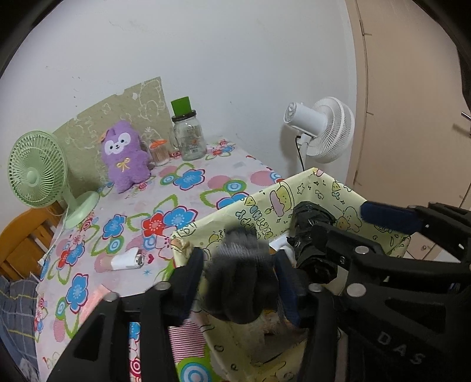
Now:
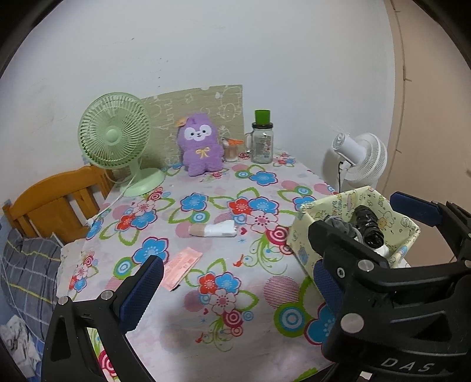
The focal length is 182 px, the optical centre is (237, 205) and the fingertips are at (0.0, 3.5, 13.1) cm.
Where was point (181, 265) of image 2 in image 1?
[93, 306]
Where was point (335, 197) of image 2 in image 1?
[241, 204]
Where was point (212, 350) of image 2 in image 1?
out of view
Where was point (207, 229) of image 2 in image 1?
[114, 262]
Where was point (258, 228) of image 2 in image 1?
[166, 253]
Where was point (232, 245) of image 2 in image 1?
[138, 279]
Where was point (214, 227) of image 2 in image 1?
[119, 259]
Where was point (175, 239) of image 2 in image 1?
[93, 275]
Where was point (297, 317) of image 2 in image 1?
[201, 377]
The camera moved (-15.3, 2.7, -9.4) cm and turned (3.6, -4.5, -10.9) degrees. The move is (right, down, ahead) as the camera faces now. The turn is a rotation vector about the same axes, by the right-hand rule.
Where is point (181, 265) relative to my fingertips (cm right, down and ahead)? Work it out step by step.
Match in image 1: (93, 306)
Lens distortion: too large to triangulate
Estimated depth ≈ 30.4 cm
Right of the camera ≈ -10.1 cm
Down from the camera ≈ 10.8 cm
Offset = (right, down, depth) - fingertips = (-10.1, 10.8, 30.4) - (0.0, 3.5, 13.1) = (-10.1, 7.3, 17.3) cm
Between the fingers? no
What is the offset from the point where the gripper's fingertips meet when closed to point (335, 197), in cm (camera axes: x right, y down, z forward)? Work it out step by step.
Match in image 1: (241, 204)
Lens distortion: too large to triangulate
Estimated depth ≈ 28.0 cm
Right of the camera ≈ 16.8 cm
Down from the camera ≈ -1.3 cm
Offset = (right, down, depth) - fingertips = (16.8, -1.3, 28.0) - (0.0, 3.5, 13.1) = (16.8, -4.8, 14.9) cm
Between the fingers? no
